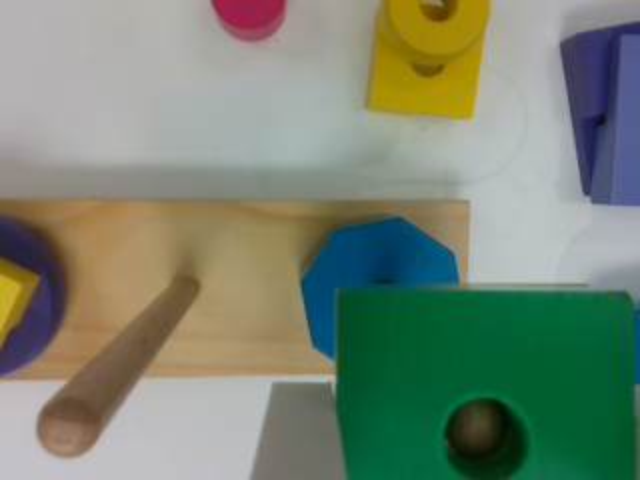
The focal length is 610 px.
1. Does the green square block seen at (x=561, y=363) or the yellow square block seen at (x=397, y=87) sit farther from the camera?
As for the green square block seen at (x=561, y=363) and the yellow square block seen at (x=397, y=87), the farther away is the yellow square block.
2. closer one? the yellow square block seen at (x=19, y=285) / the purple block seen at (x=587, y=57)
Of the yellow square block seen at (x=19, y=285) and the purple block seen at (x=587, y=57), the one in front from the camera's view is the yellow square block.
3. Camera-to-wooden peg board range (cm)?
Looking through the camera, the wooden peg board is about 29.6 centimeters away.
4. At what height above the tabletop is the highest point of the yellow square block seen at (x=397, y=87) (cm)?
Measured up from the tabletop, the highest point of the yellow square block seen at (x=397, y=87) is at 2.0 centimeters.
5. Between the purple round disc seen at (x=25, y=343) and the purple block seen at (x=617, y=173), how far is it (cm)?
Going straight from the purple block seen at (x=617, y=173) to the purple round disc seen at (x=25, y=343) covers 28.5 centimeters.
